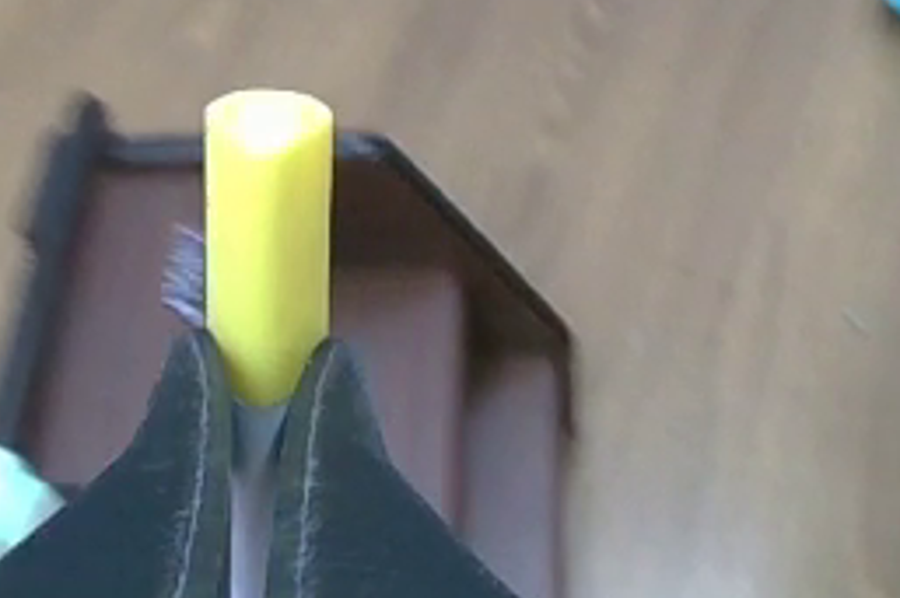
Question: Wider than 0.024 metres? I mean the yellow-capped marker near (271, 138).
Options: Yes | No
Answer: No

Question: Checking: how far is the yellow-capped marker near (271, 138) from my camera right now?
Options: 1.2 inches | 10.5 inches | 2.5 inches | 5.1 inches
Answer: 5.1 inches

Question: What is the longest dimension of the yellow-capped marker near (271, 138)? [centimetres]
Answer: 3.0 centimetres

